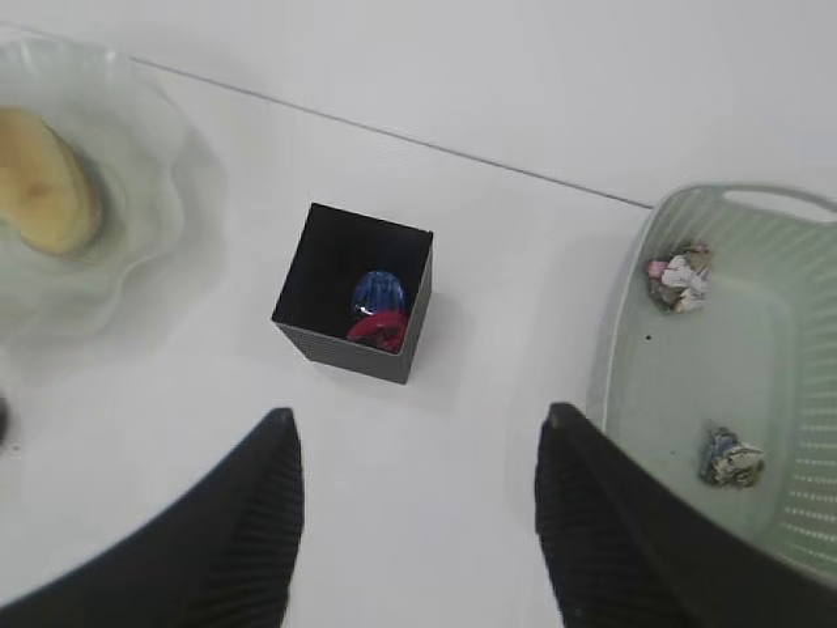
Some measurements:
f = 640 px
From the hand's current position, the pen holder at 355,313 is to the left.
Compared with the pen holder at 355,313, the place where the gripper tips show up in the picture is lower.
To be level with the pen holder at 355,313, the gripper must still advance 29 cm.
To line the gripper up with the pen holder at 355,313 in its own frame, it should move 4 cm to the left and 12 cm down.
